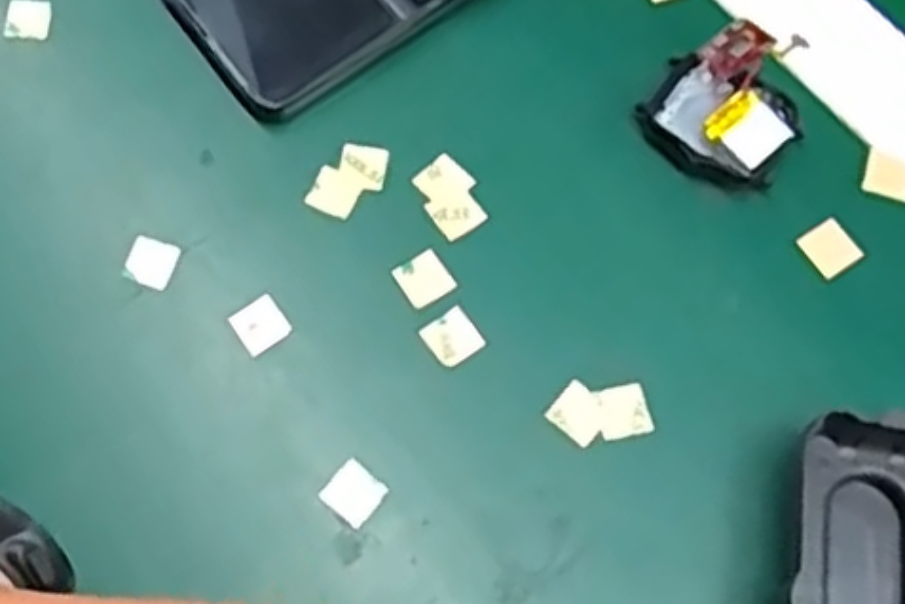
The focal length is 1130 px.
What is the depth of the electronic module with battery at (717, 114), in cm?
36.6
